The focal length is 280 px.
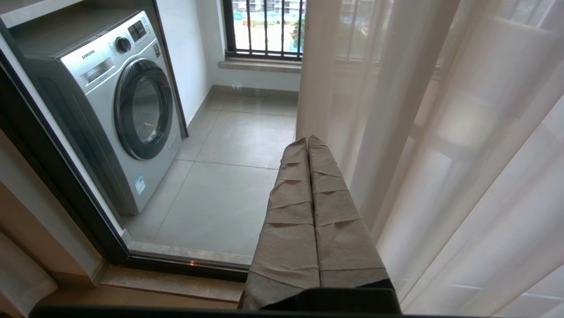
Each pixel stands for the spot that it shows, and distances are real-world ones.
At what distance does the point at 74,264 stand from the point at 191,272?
1.392ft

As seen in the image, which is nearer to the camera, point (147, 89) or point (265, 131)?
point (147, 89)

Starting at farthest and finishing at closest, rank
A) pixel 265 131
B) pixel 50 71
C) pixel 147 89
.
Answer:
1. pixel 265 131
2. pixel 147 89
3. pixel 50 71

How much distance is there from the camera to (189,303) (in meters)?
1.088

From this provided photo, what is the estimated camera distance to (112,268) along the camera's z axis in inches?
46.48

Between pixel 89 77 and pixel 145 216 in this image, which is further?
pixel 145 216

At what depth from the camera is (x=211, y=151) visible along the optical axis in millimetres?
1719

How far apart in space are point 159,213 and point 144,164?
25.9 cm

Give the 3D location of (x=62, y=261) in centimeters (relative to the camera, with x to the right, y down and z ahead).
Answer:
(-82.4, 35.1, 102.7)

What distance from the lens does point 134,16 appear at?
118.8 centimetres

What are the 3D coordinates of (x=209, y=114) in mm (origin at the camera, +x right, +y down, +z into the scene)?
(-536, -350, 1961)

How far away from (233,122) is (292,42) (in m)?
0.713

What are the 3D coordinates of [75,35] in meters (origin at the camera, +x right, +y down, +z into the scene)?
(-0.748, -0.458, 0.982)

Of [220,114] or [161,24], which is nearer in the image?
[161,24]

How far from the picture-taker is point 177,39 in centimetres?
157.1

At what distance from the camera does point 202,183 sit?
1546mm

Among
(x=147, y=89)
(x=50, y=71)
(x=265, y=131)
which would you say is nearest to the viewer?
(x=50, y=71)

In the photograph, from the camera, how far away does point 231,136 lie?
181.4 cm

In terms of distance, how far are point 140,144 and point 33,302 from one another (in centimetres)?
70.5

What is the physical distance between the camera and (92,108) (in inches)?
38.90

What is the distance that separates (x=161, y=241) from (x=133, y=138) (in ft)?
1.615

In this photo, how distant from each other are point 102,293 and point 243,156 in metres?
0.942

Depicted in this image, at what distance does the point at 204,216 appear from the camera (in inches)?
55.32
